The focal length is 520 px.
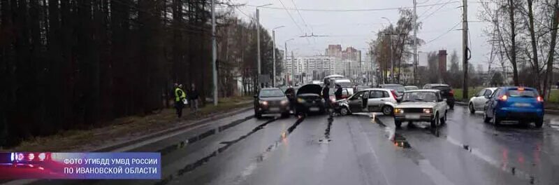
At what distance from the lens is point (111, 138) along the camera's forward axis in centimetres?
1572

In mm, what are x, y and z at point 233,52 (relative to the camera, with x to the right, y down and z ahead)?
(-6066, -5245, 68062)

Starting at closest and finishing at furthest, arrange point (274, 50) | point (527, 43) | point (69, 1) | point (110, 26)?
point (69, 1) → point (110, 26) → point (527, 43) → point (274, 50)

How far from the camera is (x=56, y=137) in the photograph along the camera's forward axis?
17781 millimetres

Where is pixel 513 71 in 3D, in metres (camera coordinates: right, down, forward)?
(14.98, -1.36, 33.31)

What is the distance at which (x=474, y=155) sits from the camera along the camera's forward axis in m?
10.8

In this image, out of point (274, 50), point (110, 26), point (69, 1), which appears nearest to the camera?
point (69, 1)

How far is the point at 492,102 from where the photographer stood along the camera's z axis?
1864cm

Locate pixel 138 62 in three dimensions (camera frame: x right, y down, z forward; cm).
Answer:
(-770, -162, 2852)

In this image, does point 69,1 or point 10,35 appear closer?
point 10,35

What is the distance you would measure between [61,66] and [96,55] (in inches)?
113

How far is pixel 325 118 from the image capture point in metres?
24.1

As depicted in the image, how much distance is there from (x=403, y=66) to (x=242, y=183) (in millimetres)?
71552

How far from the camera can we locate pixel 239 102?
45.4 meters

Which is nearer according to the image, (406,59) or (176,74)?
(176,74)

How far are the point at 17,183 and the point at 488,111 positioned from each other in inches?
657

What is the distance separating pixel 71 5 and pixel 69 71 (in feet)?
8.75

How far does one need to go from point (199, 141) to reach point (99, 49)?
11454mm

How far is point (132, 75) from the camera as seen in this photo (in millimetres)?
28359

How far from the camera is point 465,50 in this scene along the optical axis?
38.4 metres

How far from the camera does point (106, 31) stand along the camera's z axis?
2467 cm

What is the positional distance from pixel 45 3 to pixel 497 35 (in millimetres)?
27801
